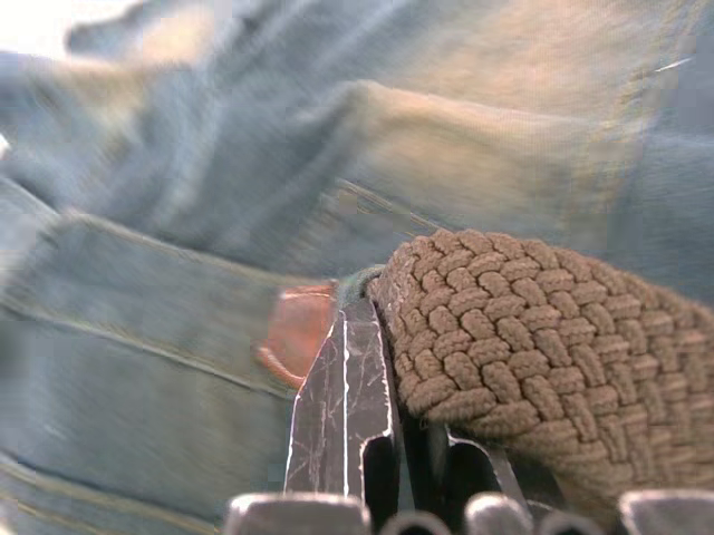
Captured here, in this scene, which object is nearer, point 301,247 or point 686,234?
point 686,234

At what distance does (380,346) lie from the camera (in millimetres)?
70

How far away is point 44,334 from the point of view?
176 millimetres

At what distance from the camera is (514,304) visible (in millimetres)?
66

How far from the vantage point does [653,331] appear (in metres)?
0.063

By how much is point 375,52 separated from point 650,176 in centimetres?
11.9

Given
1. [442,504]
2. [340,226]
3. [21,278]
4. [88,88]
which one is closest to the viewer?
[442,504]

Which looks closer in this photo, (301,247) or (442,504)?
(442,504)

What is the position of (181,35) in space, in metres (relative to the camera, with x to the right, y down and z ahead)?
(-0.114, -0.151, 0.278)

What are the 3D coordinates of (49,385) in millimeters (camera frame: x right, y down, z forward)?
(-117, 44, 164)

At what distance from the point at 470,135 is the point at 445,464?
0.126 m

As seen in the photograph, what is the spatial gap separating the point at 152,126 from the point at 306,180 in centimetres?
11.6

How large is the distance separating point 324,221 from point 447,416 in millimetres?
107

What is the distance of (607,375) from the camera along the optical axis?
0.060 meters

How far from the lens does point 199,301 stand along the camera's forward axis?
0.157m

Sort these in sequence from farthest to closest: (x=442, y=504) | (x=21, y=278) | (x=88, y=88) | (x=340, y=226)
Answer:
(x=88, y=88) → (x=21, y=278) → (x=340, y=226) → (x=442, y=504)

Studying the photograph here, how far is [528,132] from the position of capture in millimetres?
151

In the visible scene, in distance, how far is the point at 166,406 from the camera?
0.140 metres

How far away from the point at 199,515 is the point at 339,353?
0.294 ft

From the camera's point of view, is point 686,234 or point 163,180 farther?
point 163,180

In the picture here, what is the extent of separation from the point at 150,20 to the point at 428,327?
34.5 cm

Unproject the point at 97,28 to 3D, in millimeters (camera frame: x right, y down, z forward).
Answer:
(-202, -187, 334)

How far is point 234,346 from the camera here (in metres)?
0.144
